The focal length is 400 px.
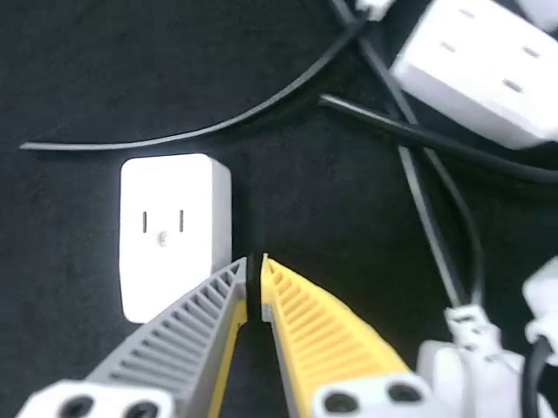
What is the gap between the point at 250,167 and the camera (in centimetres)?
13.4

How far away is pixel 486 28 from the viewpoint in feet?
0.38

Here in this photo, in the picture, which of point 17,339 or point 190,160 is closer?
point 190,160

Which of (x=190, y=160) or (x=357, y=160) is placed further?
(x=357, y=160)

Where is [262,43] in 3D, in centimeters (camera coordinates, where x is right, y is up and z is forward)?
(-0.2, 5.6, 13.7)

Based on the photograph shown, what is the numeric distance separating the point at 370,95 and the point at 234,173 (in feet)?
0.17

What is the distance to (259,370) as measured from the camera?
0.13 metres

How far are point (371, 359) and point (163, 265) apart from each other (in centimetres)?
5.8

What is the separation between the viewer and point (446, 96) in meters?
0.12

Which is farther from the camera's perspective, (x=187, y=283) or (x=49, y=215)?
(x=49, y=215)

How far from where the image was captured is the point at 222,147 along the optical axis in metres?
0.14

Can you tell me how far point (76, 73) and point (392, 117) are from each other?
0.11m

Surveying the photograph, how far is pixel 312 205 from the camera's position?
13.2 cm

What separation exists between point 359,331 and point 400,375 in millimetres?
17

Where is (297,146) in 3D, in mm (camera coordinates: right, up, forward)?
(9, 20, 134)

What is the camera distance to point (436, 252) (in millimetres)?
125

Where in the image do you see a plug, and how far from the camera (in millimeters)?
(471,348), 105 millimeters

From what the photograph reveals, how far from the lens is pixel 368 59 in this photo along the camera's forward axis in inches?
5.21
